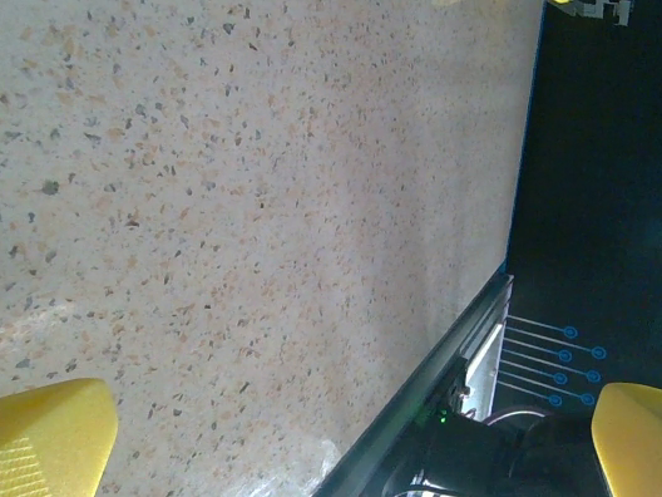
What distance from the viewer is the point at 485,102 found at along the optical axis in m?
0.394

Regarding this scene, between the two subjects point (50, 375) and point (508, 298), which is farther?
point (508, 298)

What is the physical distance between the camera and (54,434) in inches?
3.12

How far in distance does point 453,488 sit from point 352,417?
160 millimetres

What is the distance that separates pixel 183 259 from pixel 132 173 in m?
0.033

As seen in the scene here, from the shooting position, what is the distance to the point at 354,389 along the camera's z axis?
28.6 centimetres

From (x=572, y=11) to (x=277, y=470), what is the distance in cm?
37.0

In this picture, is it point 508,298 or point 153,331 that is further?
point 508,298

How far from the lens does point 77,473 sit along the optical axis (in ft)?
0.281

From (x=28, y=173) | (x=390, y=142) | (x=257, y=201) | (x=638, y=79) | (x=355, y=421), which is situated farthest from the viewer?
(x=638, y=79)

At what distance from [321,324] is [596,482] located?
24.3 centimetres

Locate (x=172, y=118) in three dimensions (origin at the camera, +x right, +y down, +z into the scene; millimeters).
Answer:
(-44, -36, 136)

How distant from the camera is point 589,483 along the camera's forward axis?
0.334 metres

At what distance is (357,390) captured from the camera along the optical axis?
11.48 inches

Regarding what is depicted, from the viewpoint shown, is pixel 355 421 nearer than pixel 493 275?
Yes

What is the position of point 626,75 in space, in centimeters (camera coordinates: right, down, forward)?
(33.6, -19.6, 53.3)

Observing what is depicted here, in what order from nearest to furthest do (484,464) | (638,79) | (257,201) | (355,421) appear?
(257,201) → (355,421) → (484,464) → (638,79)

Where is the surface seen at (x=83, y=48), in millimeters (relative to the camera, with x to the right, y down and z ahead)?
(-57, -46, 111)

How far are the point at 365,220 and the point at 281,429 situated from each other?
108mm

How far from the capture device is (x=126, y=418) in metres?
0.146

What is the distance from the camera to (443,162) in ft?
1.105

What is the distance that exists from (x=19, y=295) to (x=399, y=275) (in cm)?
22.7

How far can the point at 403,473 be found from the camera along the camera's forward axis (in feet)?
1.240
